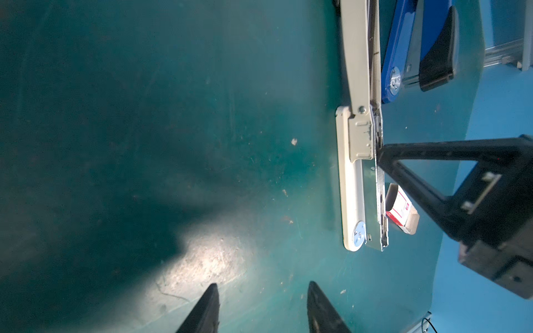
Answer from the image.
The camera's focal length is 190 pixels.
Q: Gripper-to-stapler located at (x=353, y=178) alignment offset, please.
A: right: 3.6 in; up: 0.3 in
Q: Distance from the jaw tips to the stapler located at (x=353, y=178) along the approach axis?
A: 4.1 in
